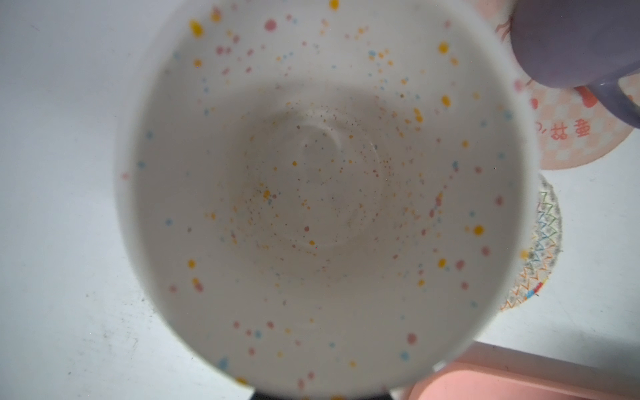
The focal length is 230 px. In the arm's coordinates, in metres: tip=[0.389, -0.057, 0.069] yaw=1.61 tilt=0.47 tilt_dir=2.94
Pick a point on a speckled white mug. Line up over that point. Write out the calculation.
Speckled white mug: at (327, 167)
Where the gripper would land: (308, 274)
Offset right in the picture: about 0.011 m
Offset up in the picture: about 0.066 m
Picture right, in the arm's axes = (cos(yaw), sin(yaw)) = (cos(1.61), sin(1.61)) = (-0.039, 0.999)
Picture up, in the arm's axes = (-sin(yaw), cos(yaw)) = (-0.999, -0.039)
Move = offset right * picture right + offset up * picture up = 0.011 * (-0.039, 0.999) + 0.066 * (-0.999, -0.039) = (-0.066, 0.008) m
New position = tip + move = (0.389, -0.057) + (-0.066, 0.008) = (0.323, -0.049) m
Length of the move = sqrt((-0.066)^2 + 0.008^2) = 0.066 m
Lined up to begin with (within 0.02 m)? 0.066 >= 0.02, so no
